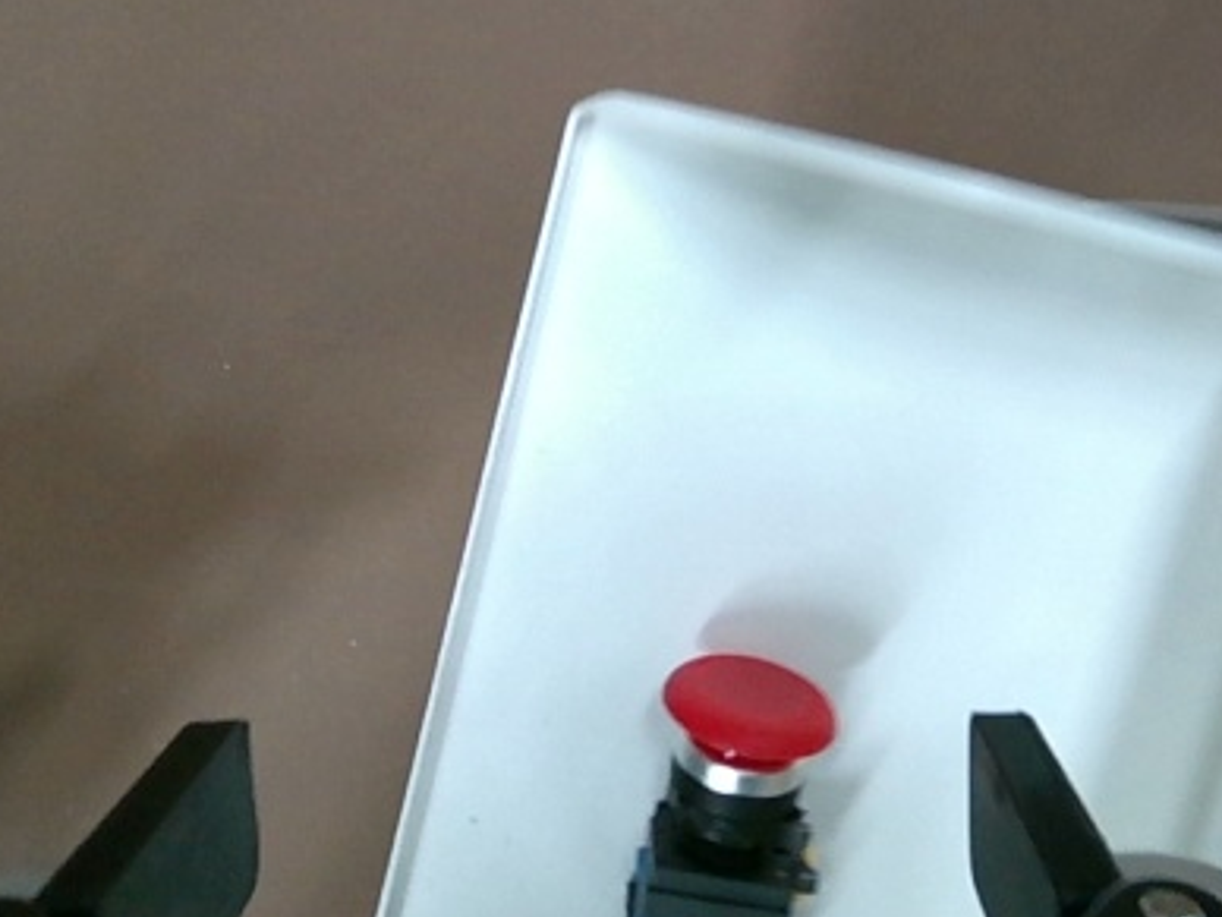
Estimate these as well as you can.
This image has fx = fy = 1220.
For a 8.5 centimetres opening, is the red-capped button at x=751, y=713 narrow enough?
yes
